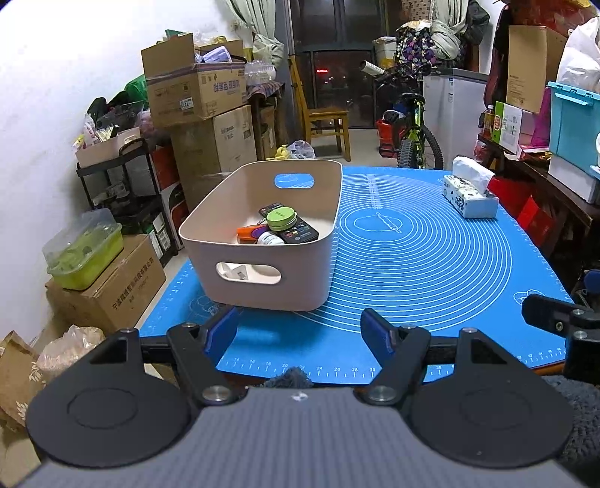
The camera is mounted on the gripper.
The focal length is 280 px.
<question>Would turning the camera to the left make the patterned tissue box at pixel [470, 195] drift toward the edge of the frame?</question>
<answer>yes</answer>
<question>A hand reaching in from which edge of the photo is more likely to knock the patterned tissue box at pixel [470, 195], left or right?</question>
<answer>right</answer>
